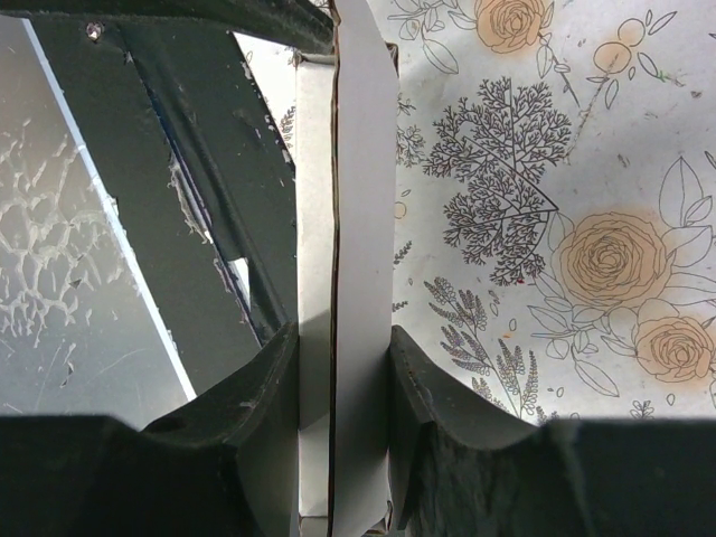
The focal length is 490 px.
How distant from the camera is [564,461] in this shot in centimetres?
3.2

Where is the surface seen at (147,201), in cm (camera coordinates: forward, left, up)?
(27.9, 12.3, 3.9)

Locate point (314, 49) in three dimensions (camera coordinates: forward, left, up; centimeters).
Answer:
(10.1, 0.9, 4.6)

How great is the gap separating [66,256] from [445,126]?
0.843 feet

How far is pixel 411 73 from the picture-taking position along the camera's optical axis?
215 millimetres

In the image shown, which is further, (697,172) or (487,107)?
(487,107)

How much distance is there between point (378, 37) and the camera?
0.366ft

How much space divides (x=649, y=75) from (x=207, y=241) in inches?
8.53

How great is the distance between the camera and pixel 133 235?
28.6cm

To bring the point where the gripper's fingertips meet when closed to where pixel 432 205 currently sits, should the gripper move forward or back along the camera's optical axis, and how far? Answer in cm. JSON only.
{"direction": "forward", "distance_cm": 7.0}

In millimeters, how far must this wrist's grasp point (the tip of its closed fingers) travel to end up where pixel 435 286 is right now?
85

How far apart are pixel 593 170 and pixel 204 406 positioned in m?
0.17

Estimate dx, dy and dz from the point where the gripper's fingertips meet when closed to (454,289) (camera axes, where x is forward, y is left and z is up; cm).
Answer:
(7.1, -4.8, 1.1)

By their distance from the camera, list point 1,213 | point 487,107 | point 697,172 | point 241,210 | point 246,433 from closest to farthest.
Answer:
1. point 246,433
2. point 697,172
3. point 487,107
4. point 241,210
5. point 1,213

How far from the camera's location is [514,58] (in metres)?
0.20

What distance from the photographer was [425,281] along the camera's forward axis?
0.738 ft

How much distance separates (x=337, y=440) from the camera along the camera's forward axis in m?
0.11

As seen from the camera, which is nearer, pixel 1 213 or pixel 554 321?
pixel 554 321

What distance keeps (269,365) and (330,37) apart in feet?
0.23

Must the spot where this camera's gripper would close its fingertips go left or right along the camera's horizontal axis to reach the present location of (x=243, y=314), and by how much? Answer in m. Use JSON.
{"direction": "left", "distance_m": 0.058}

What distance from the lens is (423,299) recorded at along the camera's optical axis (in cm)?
22.6

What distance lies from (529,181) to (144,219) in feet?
0.70

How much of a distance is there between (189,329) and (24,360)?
6.51 inches

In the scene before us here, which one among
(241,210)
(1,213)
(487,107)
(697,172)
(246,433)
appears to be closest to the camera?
(246,433)

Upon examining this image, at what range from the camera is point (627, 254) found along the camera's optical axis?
0.630ft

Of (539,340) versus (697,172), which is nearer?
(697,172)

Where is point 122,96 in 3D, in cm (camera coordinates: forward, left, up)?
(27.6, 13.6, 9.9)
